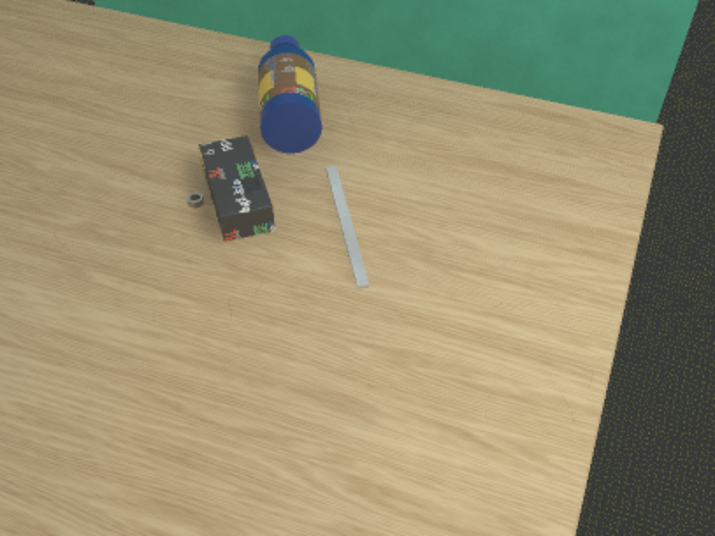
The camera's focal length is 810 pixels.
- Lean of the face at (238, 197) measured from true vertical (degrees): 90°
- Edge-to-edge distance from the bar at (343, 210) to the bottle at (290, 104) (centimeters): 2.8 cm
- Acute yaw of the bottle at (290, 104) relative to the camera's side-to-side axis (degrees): 84°
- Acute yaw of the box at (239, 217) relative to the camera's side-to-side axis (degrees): 73°
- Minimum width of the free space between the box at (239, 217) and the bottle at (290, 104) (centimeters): 1.3 cm
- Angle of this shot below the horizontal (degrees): 46°
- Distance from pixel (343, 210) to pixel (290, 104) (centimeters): 10.5 cm
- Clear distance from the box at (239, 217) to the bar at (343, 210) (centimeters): 5.5 cm
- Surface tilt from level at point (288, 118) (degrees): 90°
